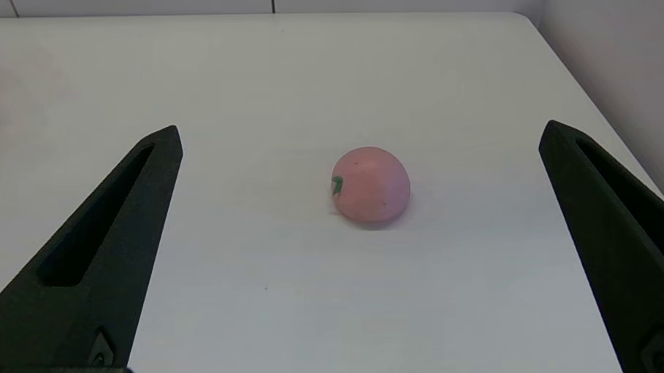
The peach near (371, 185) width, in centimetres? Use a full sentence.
To grasp the peach near (371, 185), the gripper must open about 6.8 centimetres.
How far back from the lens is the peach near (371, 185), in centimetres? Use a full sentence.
Along the camera's viewing axis, the peach near (371, 185) is 39.0 centimetres out.
